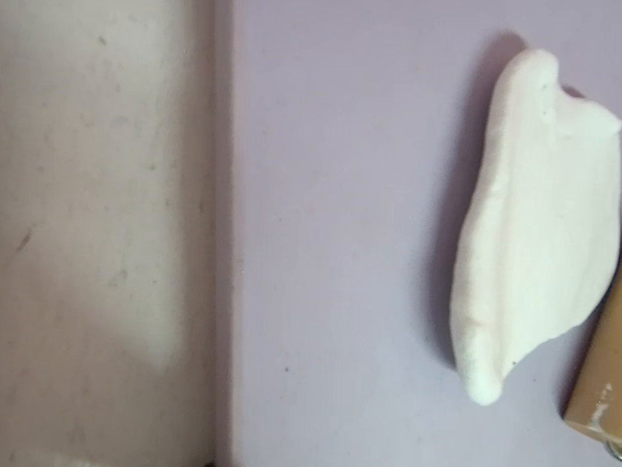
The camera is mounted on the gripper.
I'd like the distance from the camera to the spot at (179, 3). Approximately 3.1 in
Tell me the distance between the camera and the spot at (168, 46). Approximately 3.1 in
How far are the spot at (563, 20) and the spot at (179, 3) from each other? Approximately 5.1 in
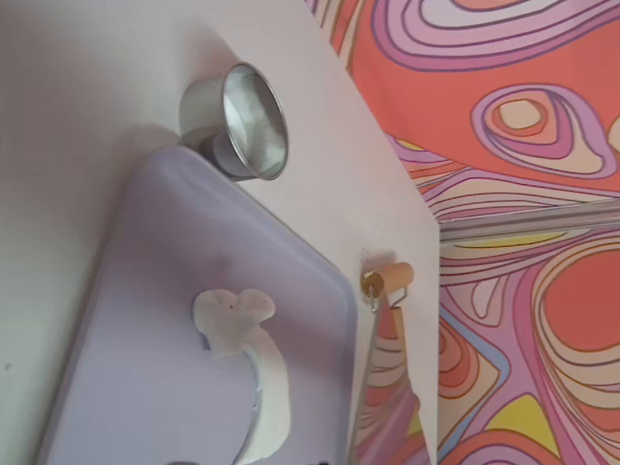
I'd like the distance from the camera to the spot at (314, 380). Approximately 15.4 in
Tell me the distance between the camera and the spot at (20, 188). Approximately 8.4 in
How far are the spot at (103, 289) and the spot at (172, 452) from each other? Approximately 3.7 in
